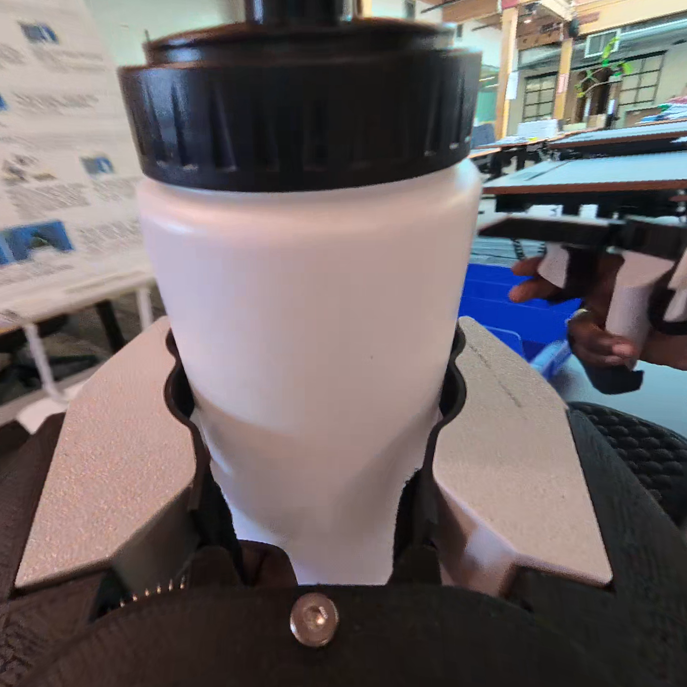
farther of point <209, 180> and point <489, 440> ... point <489, 440>
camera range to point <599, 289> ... 299 mm
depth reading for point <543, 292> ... 303 mm
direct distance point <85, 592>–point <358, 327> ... 57 mm
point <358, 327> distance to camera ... 70 mm
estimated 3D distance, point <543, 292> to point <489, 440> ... 257 mm
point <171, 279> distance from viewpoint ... 72 mm
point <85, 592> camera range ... 54 mm
